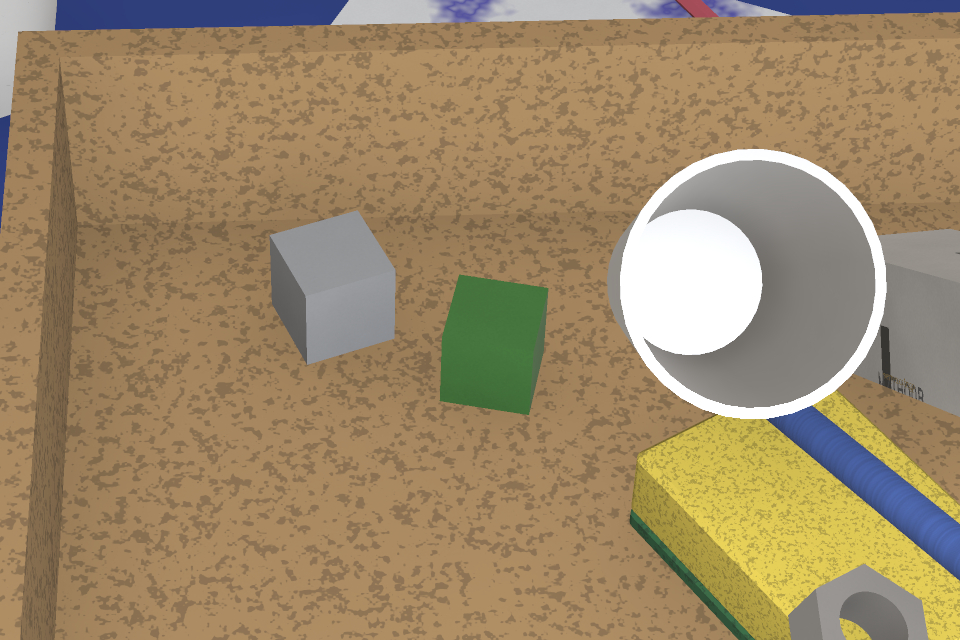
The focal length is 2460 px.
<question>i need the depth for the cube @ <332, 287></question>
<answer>769 millimeters</answer>
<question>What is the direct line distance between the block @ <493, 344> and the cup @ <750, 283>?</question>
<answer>81 millimeters</answer>
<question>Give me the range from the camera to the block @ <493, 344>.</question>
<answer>756 millimeters</answer>
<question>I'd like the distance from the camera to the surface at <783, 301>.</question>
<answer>737 millimeters</answer>
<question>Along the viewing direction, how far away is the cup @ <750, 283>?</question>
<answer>758 millimeters</answer>
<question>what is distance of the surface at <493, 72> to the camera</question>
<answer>798 millimeters</answer>
